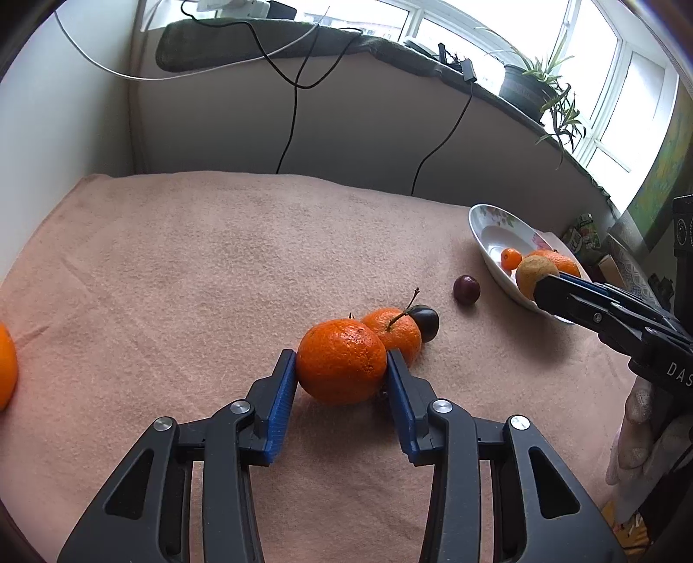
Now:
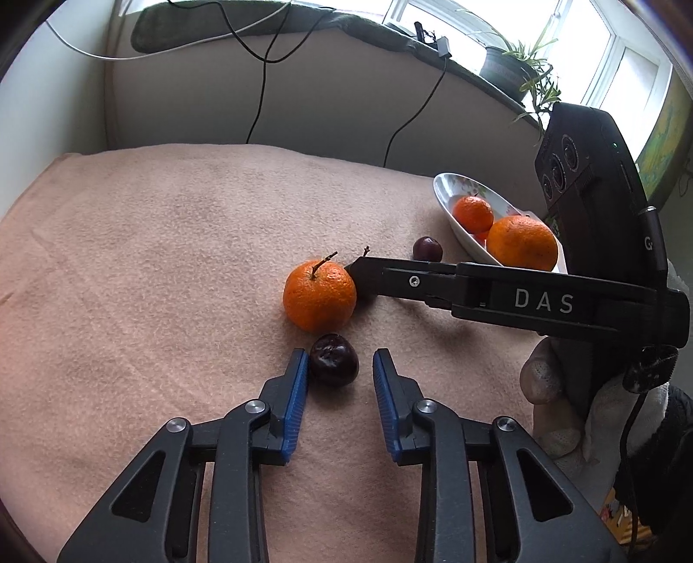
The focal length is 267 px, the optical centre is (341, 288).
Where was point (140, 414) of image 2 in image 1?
hidden
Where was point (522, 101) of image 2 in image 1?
[541, 120]
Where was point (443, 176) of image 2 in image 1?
[476, 209]
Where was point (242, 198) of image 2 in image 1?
[292, 236]
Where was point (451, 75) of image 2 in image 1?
[477, 99]
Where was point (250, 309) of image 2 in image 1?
hidden
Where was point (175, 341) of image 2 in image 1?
[244, 387]
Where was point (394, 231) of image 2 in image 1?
[435, 268]
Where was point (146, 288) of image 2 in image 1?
[206, 333]
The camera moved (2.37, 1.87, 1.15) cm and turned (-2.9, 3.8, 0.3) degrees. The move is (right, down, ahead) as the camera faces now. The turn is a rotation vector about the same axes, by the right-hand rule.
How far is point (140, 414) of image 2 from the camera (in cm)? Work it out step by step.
Match in image 1: hidden, so can't triangulate
Depth by eye ≈ 8.1 cm
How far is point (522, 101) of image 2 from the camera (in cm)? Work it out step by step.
Match in image 1: (541, 120)
Lens distortion: too large to triangulate
Depth by eye ≈ 39.4 cm
